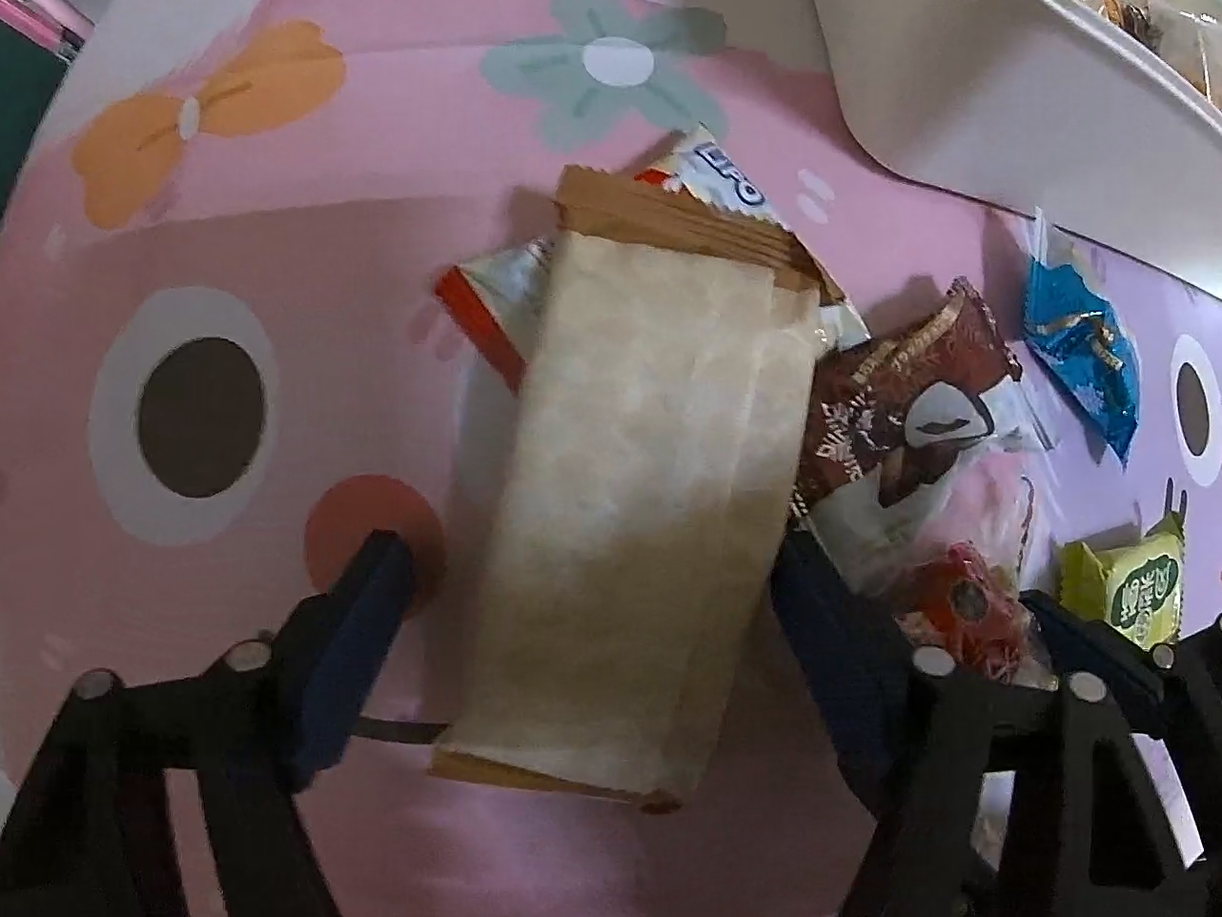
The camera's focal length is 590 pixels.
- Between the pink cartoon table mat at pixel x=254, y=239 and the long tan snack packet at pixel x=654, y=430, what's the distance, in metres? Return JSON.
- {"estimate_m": 0.115}
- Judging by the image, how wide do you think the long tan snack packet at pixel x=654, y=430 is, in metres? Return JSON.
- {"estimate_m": 0.053}
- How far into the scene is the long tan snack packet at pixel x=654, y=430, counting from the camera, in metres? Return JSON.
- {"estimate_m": 0.105}
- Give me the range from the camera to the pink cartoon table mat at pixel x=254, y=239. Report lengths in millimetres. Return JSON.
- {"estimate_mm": 136}
